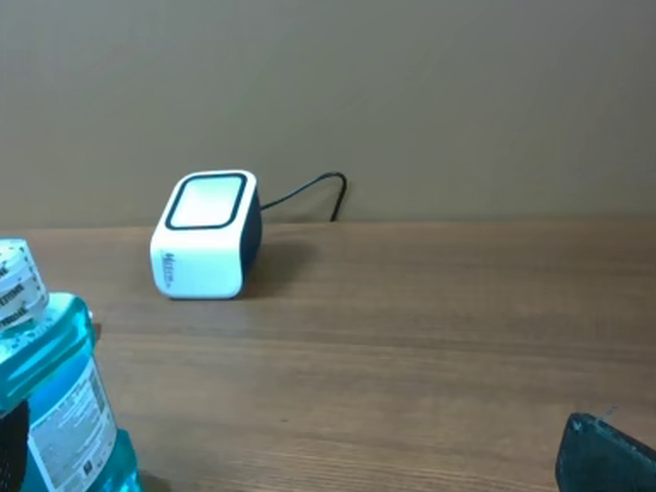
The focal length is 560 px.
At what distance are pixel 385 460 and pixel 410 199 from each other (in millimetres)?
352

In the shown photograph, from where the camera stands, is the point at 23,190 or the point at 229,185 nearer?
the point at 229,185

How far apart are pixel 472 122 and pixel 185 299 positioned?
34.0 cm

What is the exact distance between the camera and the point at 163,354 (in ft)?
1.471

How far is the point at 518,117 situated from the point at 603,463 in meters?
0.530

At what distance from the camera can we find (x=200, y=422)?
37.4 centimetres

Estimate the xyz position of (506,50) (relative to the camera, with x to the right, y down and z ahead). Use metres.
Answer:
(0.170, -0.188, 0.539)

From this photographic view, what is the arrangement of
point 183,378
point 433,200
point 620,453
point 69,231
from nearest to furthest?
point 620,453 < point 183,378 < point 433,200 < point 69,231

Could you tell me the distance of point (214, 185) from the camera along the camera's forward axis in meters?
0.560

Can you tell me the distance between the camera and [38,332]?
0.208 metres

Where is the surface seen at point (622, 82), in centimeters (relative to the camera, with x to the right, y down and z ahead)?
(27.6, -15.4, 53.5)

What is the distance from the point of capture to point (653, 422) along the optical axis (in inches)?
13.46

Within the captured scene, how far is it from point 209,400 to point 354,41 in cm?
37.6

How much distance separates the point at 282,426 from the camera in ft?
1.196

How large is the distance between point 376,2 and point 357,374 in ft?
1.175

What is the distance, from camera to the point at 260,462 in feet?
1.113

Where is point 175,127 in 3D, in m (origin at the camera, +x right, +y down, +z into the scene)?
(-0.181, -0.140, 0.641)

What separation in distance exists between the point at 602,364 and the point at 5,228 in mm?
749

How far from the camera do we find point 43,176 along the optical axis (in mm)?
707

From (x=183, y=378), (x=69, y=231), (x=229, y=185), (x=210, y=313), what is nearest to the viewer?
(x=183, y=378)

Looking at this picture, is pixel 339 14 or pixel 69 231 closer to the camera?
pixel 339 14

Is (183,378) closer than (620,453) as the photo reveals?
No

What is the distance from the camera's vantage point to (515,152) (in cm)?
58.5
